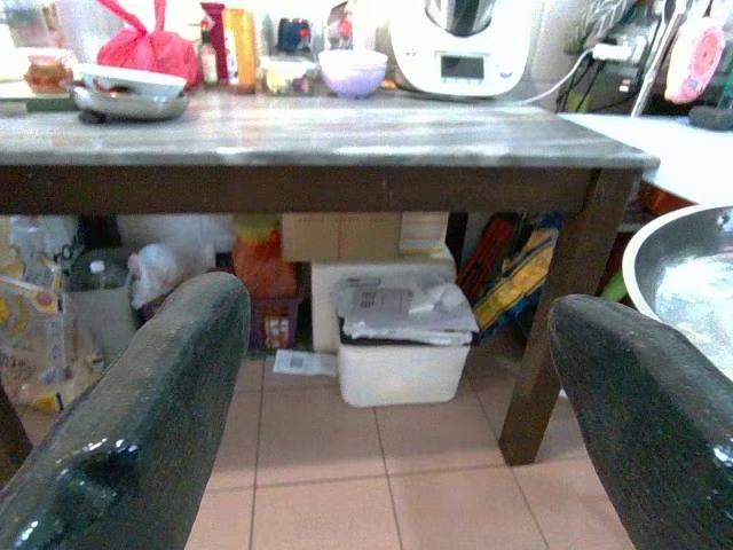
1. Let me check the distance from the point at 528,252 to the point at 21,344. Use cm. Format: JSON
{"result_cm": 113.1}
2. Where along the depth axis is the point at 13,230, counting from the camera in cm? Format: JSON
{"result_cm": 105.1}
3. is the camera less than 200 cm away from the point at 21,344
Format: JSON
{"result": true}
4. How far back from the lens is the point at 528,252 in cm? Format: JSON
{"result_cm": 108.5}
